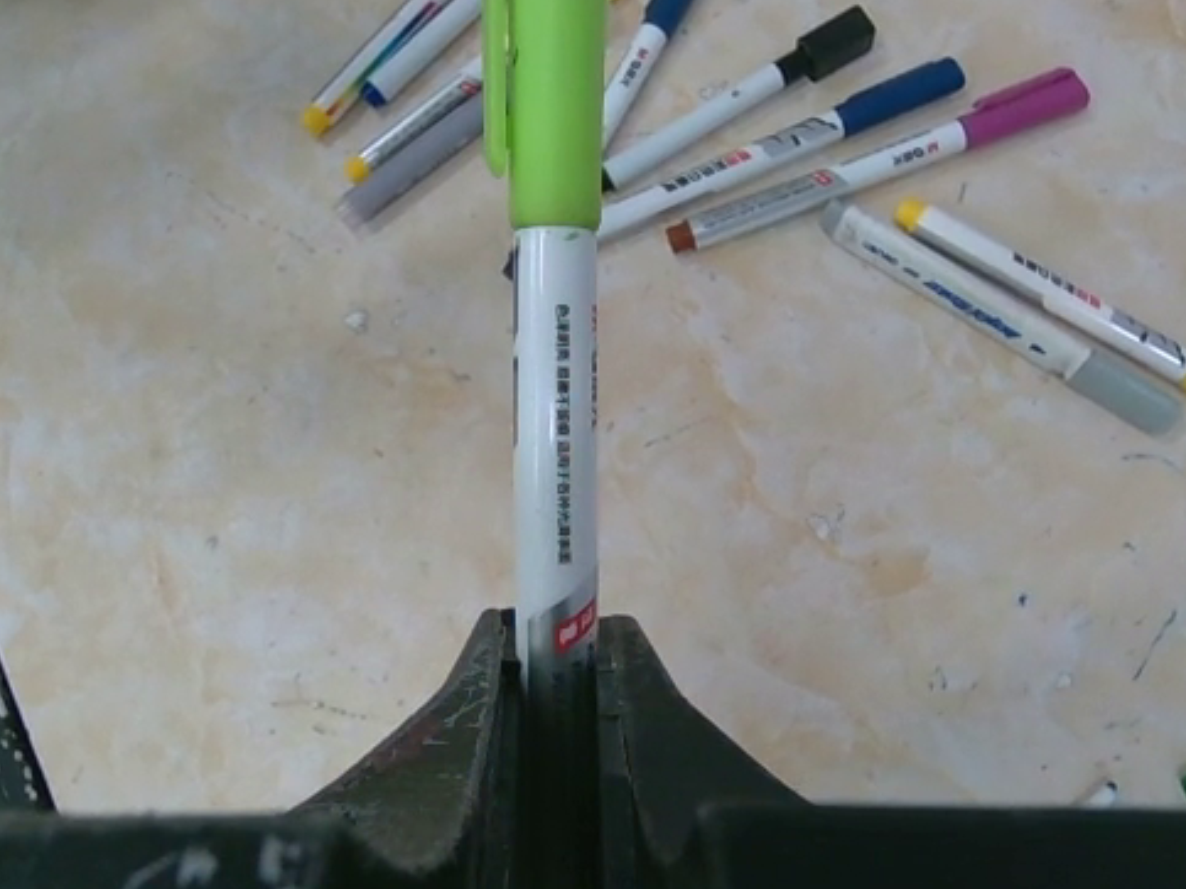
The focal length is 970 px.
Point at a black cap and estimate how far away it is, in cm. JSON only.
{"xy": [848, 35], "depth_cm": 31.4}
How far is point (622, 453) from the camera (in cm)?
31.2
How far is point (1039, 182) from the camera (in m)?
0.310
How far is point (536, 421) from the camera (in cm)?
11.4
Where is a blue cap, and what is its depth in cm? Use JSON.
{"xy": [934, 79], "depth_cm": 30.9}
